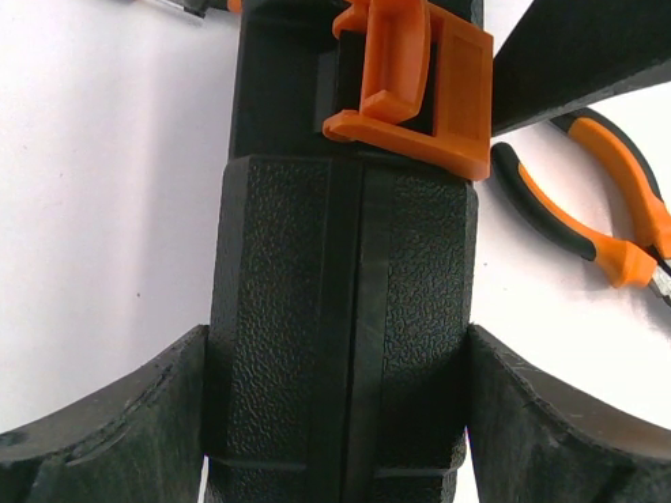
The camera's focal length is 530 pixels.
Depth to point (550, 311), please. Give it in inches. Around 9.8 inches.
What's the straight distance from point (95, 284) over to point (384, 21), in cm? Roughly 23.9 centimeters.
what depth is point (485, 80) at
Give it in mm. 135 millimeters from the camera.
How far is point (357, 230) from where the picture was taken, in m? Somewhere near 0.124 meters.
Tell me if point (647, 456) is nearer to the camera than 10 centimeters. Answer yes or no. yes
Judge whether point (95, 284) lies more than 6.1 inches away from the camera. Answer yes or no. yes
